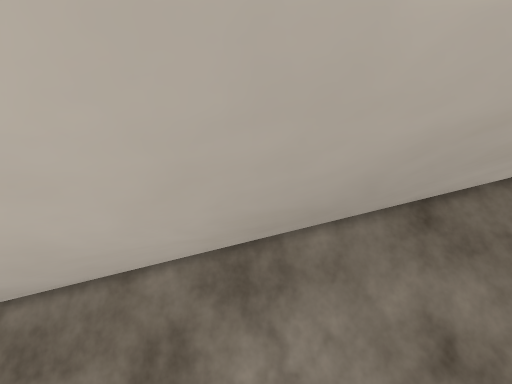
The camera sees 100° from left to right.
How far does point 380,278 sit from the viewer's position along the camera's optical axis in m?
0.704

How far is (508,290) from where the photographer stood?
2.212 feet

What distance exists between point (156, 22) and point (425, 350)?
938mm

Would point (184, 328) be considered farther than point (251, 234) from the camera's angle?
Yes

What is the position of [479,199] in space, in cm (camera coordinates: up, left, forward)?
(-2.7, -79.6, 76.7)

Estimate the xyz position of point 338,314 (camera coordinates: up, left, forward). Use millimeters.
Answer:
(-385, -259, 677)

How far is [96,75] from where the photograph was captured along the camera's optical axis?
88 millimetres

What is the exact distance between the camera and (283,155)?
0.641 feet

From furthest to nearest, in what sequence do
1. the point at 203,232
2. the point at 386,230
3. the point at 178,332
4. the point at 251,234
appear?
the point at 386,230 > the point at 178,332 > the point at 251,234 > the point at 203,232

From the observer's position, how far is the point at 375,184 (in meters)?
0.389

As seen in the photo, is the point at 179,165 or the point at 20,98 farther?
the point at 179,165

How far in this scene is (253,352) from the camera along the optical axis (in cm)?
65.7

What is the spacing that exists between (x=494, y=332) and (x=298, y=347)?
58.4 cm

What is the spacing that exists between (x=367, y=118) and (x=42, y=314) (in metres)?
1.080

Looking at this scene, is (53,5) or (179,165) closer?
(53,5)

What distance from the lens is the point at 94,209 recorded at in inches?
8.27

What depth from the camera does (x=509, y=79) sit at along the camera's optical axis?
0.537ft

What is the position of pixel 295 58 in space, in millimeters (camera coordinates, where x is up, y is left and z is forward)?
(64, -19, 103)

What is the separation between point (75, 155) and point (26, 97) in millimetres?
46

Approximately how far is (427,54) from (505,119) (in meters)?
0.217

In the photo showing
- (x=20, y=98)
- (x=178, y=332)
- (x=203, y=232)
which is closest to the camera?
(x=20, y=98)

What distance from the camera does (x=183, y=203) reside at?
25.2cm

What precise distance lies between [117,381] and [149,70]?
0.918 meters
